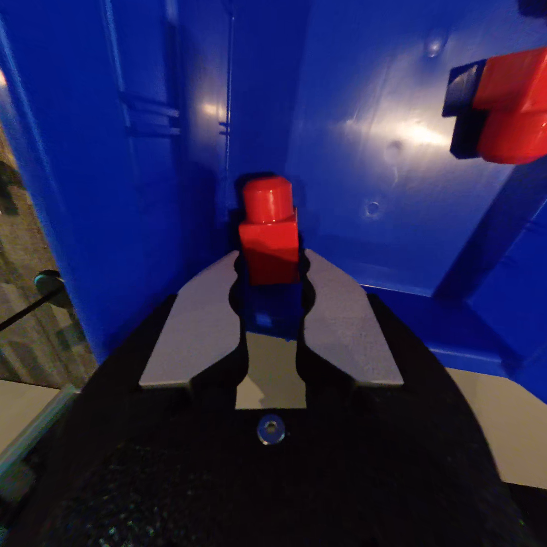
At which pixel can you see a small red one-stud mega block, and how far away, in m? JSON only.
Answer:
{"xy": [267, 242], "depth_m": 0.123}

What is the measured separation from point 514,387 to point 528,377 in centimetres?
12.6

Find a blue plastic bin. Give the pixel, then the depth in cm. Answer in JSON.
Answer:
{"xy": [384, 89], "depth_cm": 11.2}

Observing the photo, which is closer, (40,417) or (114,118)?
(114,118)

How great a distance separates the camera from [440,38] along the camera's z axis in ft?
0.333

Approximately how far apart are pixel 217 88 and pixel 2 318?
2170 mm

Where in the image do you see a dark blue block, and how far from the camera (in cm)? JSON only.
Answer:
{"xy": [461, 109], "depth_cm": 11.3}

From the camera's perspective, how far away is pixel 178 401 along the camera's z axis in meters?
0.059

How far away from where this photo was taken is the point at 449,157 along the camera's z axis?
0.406 ft

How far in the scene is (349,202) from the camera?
0.461 feet

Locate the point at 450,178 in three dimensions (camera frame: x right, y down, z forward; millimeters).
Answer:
(100, -53, 129)

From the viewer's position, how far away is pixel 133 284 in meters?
0.082

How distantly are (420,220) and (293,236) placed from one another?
0.084 meters

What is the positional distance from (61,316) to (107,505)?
1.841m

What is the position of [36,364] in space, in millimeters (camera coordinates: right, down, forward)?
(-1711, 654, 1655)

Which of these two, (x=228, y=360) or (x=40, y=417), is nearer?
(x=228, y=360)

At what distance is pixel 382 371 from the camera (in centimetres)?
6.6

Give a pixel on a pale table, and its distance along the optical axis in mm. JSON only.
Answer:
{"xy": [489, 420], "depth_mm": 241}

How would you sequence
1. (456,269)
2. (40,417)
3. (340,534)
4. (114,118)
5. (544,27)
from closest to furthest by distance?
(340,534) → (114,118) → (544,27) → (456,269) → (40,417)

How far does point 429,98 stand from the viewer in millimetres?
112

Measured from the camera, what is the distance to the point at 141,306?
90 millimetres
